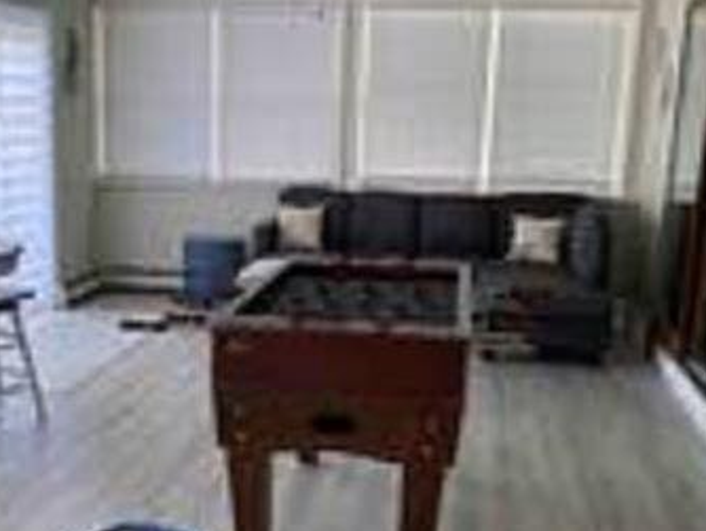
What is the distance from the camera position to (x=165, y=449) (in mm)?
4729

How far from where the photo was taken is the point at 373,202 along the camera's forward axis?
309 inches

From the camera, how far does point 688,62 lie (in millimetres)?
6789

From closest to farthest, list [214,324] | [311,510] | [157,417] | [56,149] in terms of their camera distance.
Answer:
1. [214,324]
2. [311,510]
3. [157,417]
4. [56,149]

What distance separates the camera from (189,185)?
8592 millimetres

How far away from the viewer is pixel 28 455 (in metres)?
4.56

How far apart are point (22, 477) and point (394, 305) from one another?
66.7 inches

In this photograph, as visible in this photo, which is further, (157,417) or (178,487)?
(157,417)

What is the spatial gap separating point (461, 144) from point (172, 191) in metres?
2.31

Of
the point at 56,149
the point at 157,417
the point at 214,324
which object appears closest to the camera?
the point at 214,324

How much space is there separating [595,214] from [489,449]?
271cm

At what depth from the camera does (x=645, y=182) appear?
25.8 feet

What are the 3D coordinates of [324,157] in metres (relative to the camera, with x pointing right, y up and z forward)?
(-0.23, 0.83, 8.44)

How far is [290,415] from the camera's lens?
3.27 metres

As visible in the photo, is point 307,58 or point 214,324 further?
point 307,58

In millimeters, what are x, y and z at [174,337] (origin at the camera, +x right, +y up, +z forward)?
(-1192, -478, 7091)

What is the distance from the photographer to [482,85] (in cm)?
823

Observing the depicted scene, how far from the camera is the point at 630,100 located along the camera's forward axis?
317 inches

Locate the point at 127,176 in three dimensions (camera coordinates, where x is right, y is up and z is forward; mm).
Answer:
(-1815, 714, 8634)

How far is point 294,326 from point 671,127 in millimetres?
4560

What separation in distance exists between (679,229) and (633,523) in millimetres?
2858

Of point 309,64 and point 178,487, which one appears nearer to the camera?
point 178,487

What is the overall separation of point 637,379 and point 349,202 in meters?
2.48
